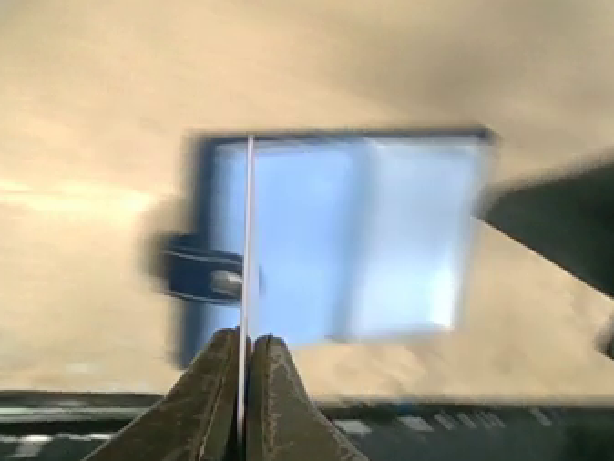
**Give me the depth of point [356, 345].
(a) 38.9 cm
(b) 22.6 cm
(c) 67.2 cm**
a

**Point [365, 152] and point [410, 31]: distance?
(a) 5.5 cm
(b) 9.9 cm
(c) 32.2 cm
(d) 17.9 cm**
a

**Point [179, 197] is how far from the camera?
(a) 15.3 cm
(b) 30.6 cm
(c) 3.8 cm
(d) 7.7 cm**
b

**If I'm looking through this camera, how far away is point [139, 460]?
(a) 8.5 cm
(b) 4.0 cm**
a

